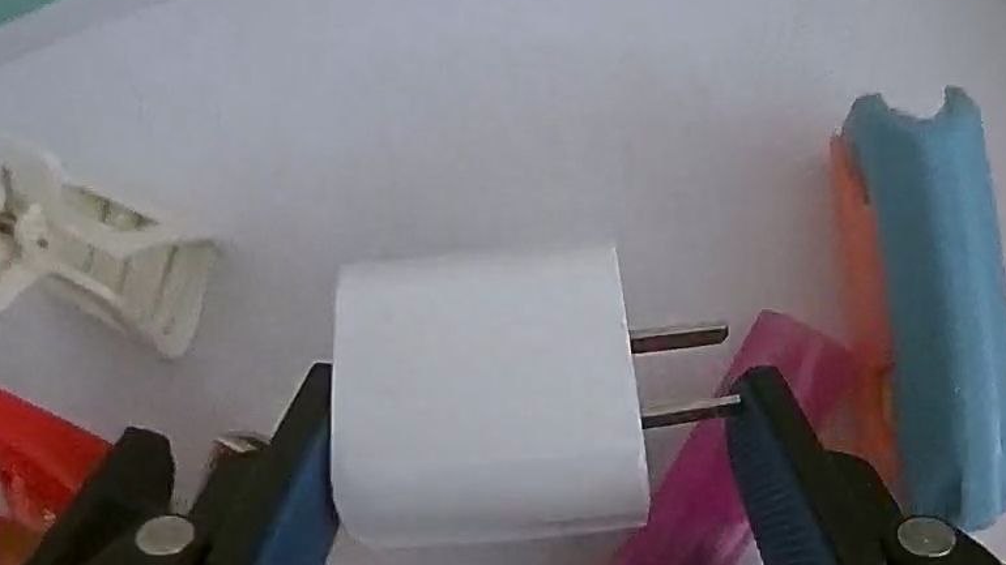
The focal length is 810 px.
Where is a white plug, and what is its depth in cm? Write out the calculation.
Pixel: (484, 393)
Opposite edges: (522, 250), (536, 541)
Span in the image = √((536 - 522)² + (541 - 250)²) = 291 px
True span ≈ 4.1 cm
Depth = focal length × true span / span in the image = 810 × 4.1 / 291 = 11.4 cm
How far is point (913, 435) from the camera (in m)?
0.103
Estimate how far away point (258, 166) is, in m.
0.176
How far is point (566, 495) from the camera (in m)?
0.099
